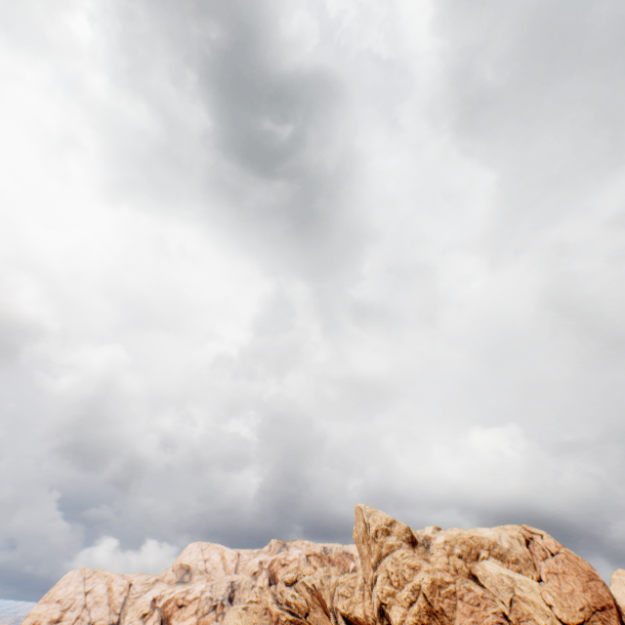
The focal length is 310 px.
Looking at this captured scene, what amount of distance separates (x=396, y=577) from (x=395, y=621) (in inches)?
231

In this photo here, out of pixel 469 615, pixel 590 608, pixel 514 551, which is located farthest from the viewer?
pixel 514 551

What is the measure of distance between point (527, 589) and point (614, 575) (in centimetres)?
3041

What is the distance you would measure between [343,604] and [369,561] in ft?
41.4

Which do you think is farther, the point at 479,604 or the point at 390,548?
the point at 390,548

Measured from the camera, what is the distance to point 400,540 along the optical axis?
209ft

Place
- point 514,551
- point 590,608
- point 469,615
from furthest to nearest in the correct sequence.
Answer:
point 514,551
point 590,608
point 469,615

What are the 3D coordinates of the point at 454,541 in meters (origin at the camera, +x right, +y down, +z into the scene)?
(29.24, 47.13, 64.31)

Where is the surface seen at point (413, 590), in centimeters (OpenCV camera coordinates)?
(1723, 4737, 5328)

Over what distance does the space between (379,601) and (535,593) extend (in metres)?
28.4

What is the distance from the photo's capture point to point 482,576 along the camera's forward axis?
186ft

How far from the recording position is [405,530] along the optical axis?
214 ft

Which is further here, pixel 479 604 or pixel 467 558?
pixel 467 558

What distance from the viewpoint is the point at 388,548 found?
62.1 m

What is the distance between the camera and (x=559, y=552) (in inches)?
2395

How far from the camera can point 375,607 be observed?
181ft

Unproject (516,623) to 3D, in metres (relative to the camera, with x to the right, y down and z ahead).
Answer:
(32.68, 49.92, 50.16)

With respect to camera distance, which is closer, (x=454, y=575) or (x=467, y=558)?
(x=454, y=575)

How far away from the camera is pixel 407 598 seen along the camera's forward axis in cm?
5244

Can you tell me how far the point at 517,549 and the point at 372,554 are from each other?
104 feet

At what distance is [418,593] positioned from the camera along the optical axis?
174 ft

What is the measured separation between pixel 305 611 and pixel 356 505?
33.4 m

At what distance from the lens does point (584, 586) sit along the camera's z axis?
5453 centimetres
